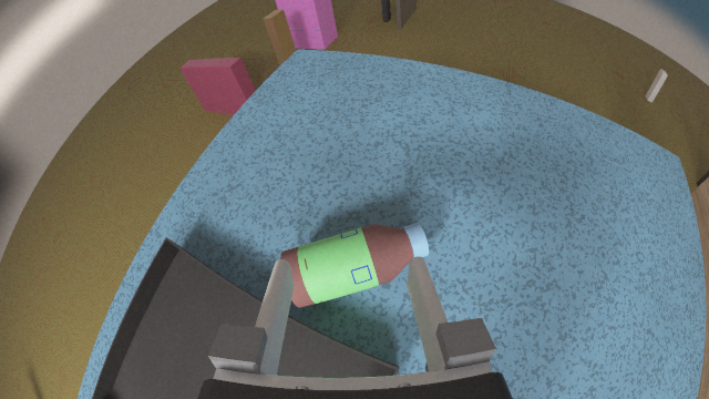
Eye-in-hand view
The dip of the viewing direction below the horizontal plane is 58°.
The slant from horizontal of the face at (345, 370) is 0°.
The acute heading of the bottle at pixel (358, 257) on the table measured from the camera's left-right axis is 16°.
